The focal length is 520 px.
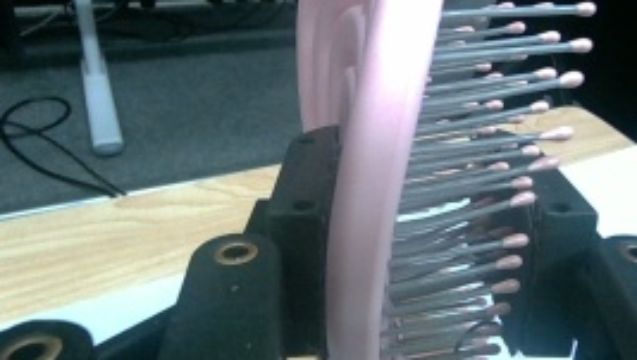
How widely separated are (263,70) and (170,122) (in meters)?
0.410

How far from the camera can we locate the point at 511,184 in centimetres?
8.2

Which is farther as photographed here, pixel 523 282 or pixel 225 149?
pixel 225 149

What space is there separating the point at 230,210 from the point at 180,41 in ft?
5.212

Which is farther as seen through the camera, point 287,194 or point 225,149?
point 225,149

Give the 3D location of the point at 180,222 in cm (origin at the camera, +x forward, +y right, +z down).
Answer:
(36.0, -9.3, 2.9)

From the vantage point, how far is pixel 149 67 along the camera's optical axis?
1.662m

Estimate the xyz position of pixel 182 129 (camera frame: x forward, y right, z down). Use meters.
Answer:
(1.447, -0.369, -0.139)

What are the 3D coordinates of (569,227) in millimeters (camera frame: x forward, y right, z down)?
(75, 38, 7)

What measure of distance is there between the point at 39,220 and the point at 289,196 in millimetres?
321

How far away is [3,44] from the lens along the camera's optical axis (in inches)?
55.55

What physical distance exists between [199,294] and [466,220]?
4.2 cm

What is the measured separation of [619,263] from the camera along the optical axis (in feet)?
0.220

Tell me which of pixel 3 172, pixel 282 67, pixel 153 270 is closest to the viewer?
pixel 153 270

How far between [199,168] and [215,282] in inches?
51.30

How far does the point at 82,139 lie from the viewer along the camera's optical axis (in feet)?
4.472

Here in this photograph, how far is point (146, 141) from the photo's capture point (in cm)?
138.9

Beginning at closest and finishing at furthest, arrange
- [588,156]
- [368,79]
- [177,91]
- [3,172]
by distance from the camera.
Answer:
[368,79], [588,156], [3,172], [177,91]

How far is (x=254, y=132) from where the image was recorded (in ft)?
4.823

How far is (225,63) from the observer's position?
1745 millimetres

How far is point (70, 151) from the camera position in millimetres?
1322

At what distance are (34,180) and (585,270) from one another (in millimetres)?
1350

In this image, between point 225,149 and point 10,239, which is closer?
point 10,239
